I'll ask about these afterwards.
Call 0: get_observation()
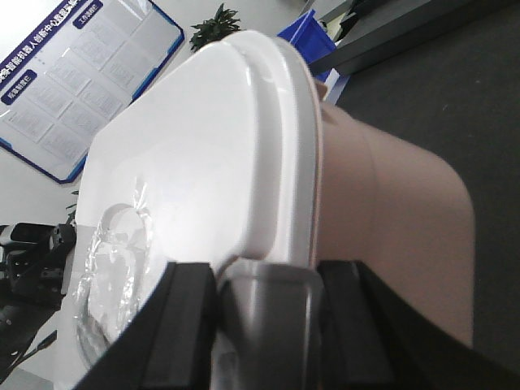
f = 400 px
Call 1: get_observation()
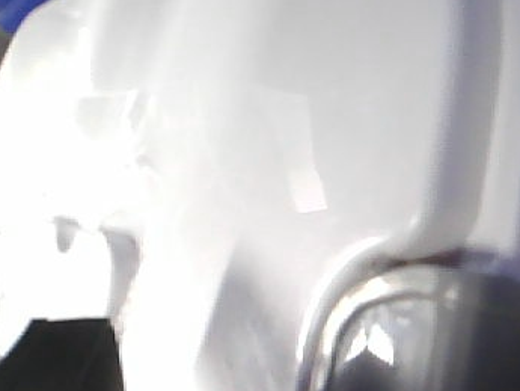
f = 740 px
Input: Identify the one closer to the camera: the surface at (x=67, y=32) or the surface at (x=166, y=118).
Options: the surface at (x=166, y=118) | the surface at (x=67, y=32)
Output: the surface at (x=166, y=118)
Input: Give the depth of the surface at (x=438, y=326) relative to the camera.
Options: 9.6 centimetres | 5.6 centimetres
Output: 9.6 centimetres
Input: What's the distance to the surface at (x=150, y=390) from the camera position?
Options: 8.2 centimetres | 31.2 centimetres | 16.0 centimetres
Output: 16.0 centimetres
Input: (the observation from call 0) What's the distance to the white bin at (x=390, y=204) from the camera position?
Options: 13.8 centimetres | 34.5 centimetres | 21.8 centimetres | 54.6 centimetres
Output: 13.8 centimetres
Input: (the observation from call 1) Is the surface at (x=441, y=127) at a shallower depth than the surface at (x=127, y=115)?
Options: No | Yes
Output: Yes
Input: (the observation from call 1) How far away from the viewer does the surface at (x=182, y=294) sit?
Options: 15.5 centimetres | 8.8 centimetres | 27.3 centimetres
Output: 15.5 centimetres
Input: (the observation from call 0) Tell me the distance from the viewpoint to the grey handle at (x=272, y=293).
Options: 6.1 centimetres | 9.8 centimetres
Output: 9.8 centimetres
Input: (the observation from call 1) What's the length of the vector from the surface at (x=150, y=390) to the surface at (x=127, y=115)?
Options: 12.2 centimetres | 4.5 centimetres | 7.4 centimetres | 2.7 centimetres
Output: 7.4 centimetres
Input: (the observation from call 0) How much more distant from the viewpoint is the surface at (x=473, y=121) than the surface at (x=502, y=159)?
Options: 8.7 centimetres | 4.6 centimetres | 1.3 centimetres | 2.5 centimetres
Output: 8.7 centimetres
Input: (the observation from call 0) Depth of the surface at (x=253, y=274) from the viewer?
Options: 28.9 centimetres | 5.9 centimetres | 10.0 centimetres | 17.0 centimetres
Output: 10.0 centimetres
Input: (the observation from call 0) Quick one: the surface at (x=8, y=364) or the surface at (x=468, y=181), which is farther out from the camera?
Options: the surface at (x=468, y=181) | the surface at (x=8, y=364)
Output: the surface at (x=468, y=181)
